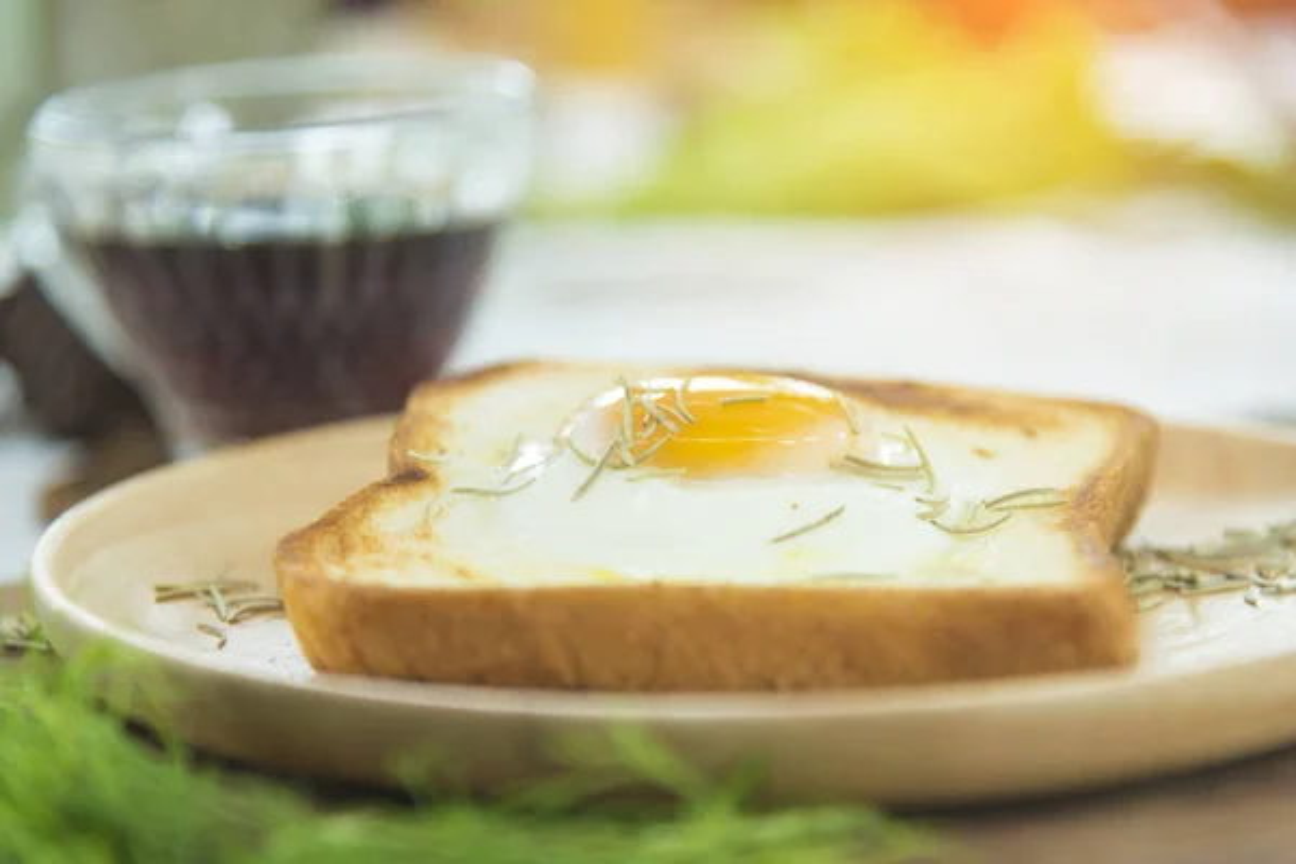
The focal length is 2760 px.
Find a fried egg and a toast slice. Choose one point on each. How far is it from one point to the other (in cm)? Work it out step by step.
Fried egg: pixel (733, 491), depth ≈ 37.8 cm
Toast slice: pixel (729, 532), depth ≈ 36.5 cm
Gap across the image ≈ 0.5 cm
Depth gap = 37.8 - 36.5 = 1.3 cm
Total distance = √(gap across the image² + depth gap²) = √(0.5² + 1.3²) = 1.4 cm
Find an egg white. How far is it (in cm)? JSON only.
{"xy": [731, 525], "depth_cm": 36.7}
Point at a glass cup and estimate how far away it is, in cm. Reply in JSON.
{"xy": [275, 230], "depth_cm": 52.9}
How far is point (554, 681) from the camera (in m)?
0.345
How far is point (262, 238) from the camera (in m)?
0.526
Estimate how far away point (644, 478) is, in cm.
37.9
